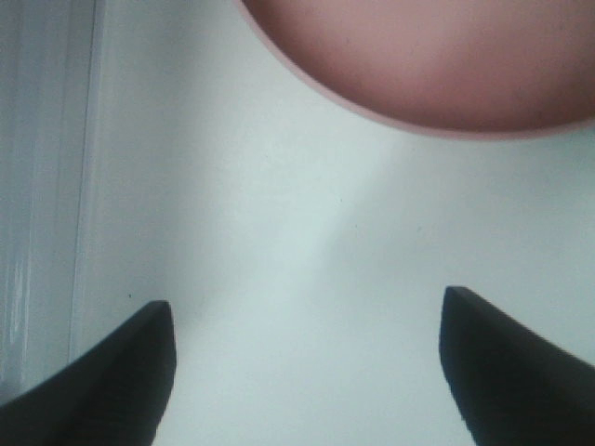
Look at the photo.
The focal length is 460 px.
* **depth at the spot at pixel 178,429:** 0.291 metres
* **the spot at pixel 432,101 camera range:** 0.234 metres
* **estimated depth of the spot at pixel 140,41:** 0.263 metres
* **est. distance the spot at pixel 539,151 to the spot at pixel 432,101:** 0.061 metres
